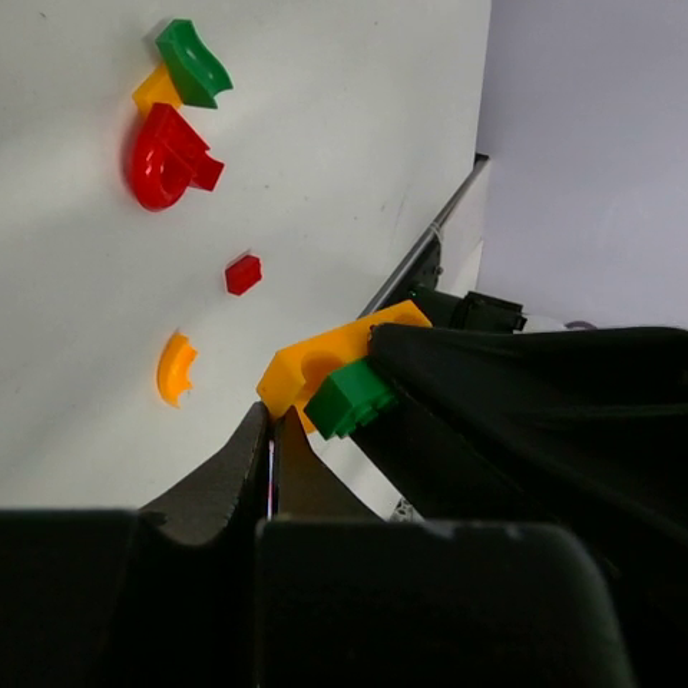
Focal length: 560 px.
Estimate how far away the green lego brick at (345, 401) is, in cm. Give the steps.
Real span ≈ 1.8 cm
Opposite edges: (314, 425), (378, 377)
Apparent span = √((378 − 314)² + (425 − 377)²) = 80 px
Depth = focal length × real span ÷ apparent span = 560 × 1.8 ÷ 80 = 12.6 cm
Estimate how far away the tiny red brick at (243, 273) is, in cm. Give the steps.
Real span ≈ 2.7 cm
Opposite edges: (226, 287), (260, 260)
Apparent span = √((260 − 226)² + (287 − 260)²) = 43 px
Depth = focal length × real span ÷ apparent span = 560 × 2.7 ÷ 43 = 35.2 cm
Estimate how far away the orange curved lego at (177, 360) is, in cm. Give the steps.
Real span ≈ 4.1 cm
Opposite edges: (170, 404), (181, 336)
Apparent span = √((181 − 170)² + (404 − 336)²) = 69 px
Depth = focal length × real span ÷ apparent span = 560 × 4.1 ÷ 69 = 33.3 cm
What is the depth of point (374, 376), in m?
0.127
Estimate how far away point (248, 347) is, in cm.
39.1
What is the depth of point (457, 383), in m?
0.121
